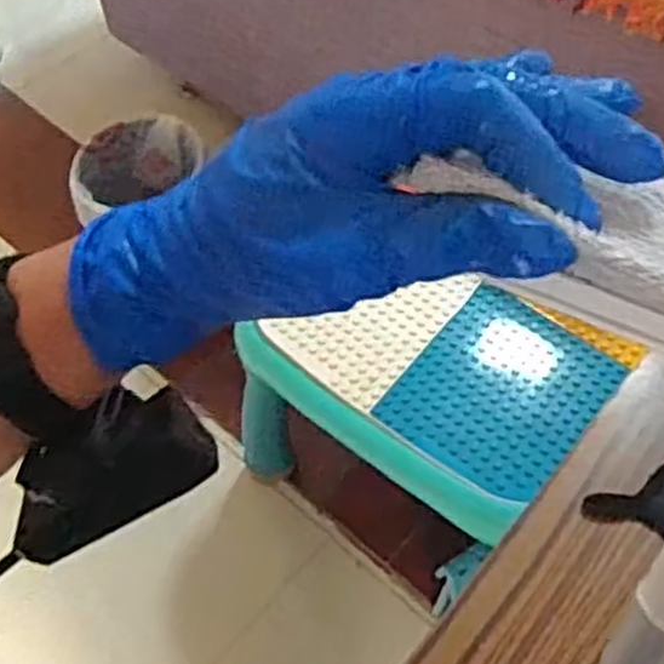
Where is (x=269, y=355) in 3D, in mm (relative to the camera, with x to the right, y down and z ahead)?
(-76, 27, 1089)

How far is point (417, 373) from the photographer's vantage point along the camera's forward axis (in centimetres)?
104.5

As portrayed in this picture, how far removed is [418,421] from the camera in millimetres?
1015

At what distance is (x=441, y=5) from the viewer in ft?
3.93

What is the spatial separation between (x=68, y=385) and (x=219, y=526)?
1.18 m

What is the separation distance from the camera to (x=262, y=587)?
140.0cm

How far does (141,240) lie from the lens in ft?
0.89

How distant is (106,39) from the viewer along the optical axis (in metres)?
2.08

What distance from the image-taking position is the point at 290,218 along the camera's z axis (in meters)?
0.24

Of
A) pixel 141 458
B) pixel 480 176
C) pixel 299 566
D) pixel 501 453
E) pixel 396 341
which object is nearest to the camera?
pixel 480 176

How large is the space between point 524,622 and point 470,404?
381 mm

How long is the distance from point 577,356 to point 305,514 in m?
0.59

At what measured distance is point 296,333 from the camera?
1.10 metres

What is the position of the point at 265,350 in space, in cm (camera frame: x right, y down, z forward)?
(-8.1, 2.1, 109.4)

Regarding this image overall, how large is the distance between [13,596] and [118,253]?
48.29 inches

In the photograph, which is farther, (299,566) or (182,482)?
(299,566)

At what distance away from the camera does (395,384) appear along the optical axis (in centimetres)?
103.5

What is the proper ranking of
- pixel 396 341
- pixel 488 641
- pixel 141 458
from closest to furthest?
pixel 141 458 < pixel 488 641 < pixel 396 341

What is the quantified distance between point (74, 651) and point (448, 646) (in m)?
0.88

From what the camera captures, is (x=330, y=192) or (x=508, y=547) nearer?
(x=330, y=192)

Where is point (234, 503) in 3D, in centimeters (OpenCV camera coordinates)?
(-15.5, 27.1, 145.1)

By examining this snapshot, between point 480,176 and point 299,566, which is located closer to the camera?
point 480,176

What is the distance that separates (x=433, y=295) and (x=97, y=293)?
87.6 centimetres
